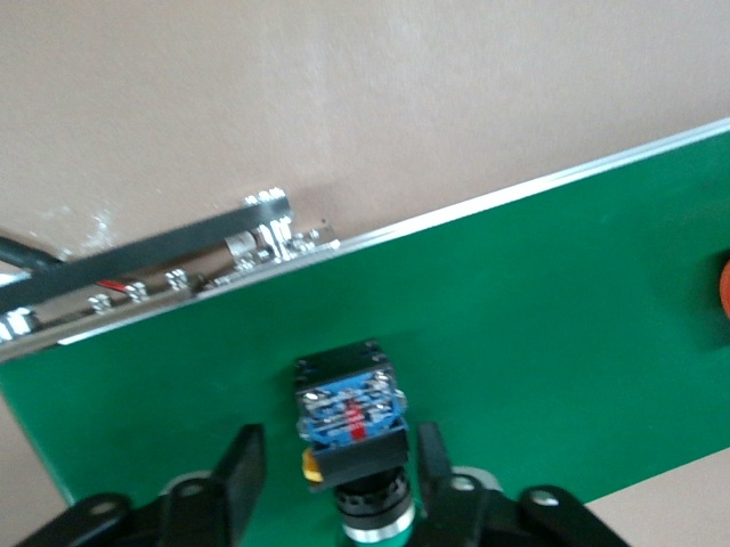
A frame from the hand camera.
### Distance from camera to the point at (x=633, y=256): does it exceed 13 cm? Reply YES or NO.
YES

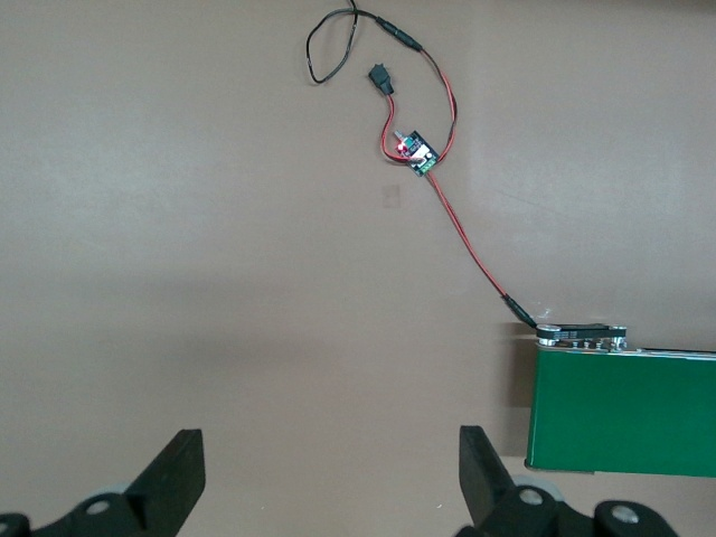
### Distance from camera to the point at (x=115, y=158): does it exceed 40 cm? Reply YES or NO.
YES

